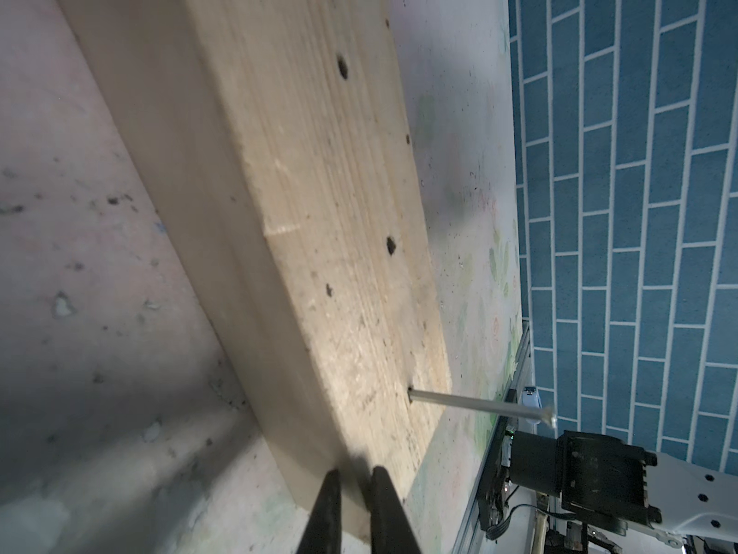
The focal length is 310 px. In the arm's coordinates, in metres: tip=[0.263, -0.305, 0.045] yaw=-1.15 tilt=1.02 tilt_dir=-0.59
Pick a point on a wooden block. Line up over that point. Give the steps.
Wooden block: at (252, 95)
Where the gripper would land: (312, 455)
Offset right in the image ≈ -0.037 m
Offset up in the image ≈ 0.090 m
Image right, in the arm's axes = (cos(yaw), sin(yaw)) = (cos(-1.15), sin(-1.15)) = (0.408, -0.913)
Image up, in the arm's axes = (-sin(yaw), cos(yaw)) = (0.913, 0.408)
Move = offset right * image right + offset up * image up = -0.037 * (0.408, -0.913) + 0.090 * (0.913, 0.408) = (0.067, 0.071) m
Target = tip + move = (0.263, -0.305) + (0.067, 0.071) = (0.330, -0.234) m
Distance to move = sqrt(0.067^2 + 0.071^2) = 0.098 m
Lined up before the move (within 0.02 m)? 0.098 >= 0.02, so no
